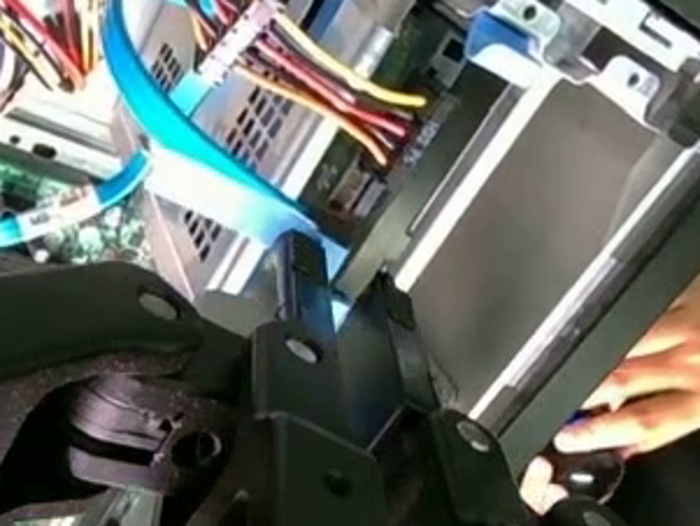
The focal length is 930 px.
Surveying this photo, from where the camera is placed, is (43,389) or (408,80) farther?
(408,80)

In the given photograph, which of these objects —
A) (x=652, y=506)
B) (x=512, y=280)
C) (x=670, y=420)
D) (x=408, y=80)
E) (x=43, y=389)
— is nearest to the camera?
(x=43, y=389)

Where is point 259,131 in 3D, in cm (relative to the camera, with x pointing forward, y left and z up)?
(24.6, 2.4, 3.4)

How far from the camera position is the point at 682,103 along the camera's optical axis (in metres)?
0.224

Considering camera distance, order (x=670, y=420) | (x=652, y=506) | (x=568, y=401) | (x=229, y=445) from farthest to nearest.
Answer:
(x=652, y=506), (x=670, y=420), (x=568, y=401), (x=229, y=445)

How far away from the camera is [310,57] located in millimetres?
190

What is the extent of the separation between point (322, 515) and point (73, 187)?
285 millimetres

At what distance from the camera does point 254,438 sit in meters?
0.099

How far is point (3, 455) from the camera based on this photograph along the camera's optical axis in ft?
0.301

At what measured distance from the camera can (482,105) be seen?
221 millimetres

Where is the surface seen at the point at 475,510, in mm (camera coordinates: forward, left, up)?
(110, -15, -30)

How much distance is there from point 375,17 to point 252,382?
128 millimetres

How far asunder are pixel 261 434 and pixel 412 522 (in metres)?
0.029

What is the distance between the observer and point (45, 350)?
3.56 inches

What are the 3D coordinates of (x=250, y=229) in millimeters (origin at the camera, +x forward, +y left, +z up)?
(163, 18, 6)

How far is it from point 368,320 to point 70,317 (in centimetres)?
6.4

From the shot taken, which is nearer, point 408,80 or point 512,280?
point 408,80

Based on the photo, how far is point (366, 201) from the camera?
0.738 ft

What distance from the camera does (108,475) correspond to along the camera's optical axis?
0.348 feet

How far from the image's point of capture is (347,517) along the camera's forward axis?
0.087 meters

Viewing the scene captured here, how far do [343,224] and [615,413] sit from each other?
0.329 m

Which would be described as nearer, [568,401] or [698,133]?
[698,133]

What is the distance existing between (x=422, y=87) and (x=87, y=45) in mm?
109
